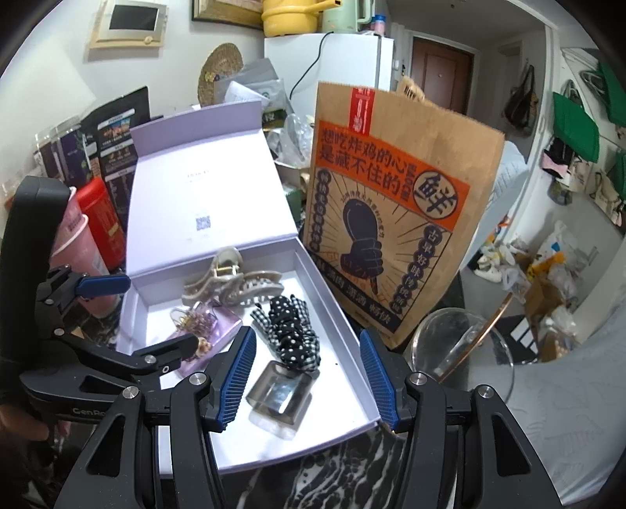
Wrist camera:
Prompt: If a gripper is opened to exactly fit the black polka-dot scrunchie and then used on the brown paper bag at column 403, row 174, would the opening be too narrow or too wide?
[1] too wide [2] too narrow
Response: 2

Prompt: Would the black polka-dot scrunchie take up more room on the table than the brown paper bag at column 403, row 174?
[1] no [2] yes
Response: 1

